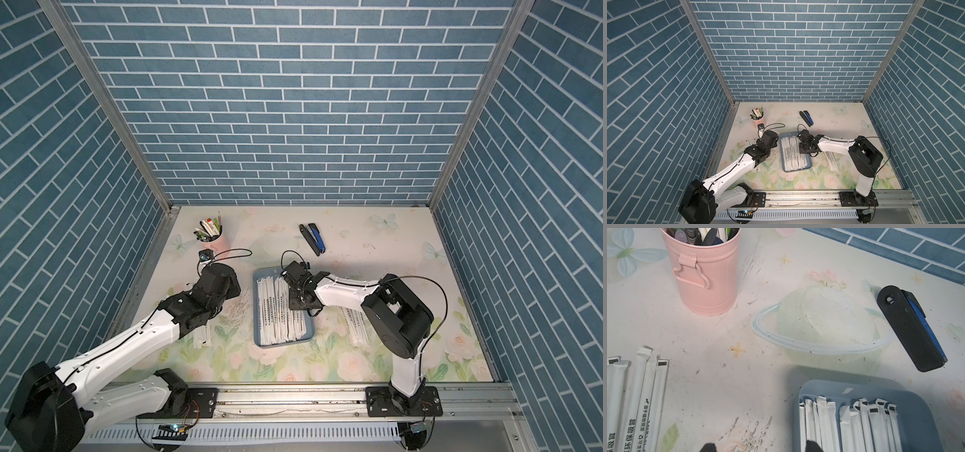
Which is nearer to the camera, would you say: the storage box at pixel (827, 390) or the surface at (645, 416)?

The surface at (645, 416).

Tell me how far into the scene the surface at (705, 339) sits, measured from the camera.

25.0 centimetres.

Does the camera see the table at pixel (759, 351) from a shorter distance than the surface at (906, 338)?

Yep.

distance camera the surface at (627, 416)

18.1 centimetres.

What is the distance between the camera and the surface at (694, 335)?

24.7 centimetres.

Is the separation between the surface at (889, 355) and the camera under 50 centimetres?

Yep.

